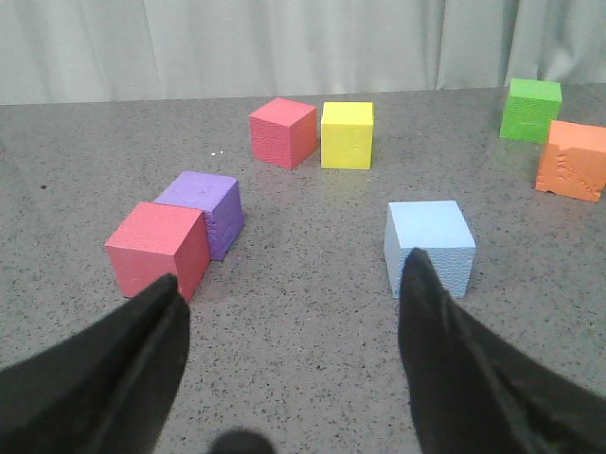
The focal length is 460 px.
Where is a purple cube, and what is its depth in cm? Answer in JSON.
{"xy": [213, 194], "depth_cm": 43.1}
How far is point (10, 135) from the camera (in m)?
0.673
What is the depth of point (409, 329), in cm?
10.9
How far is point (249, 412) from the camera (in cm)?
32.1
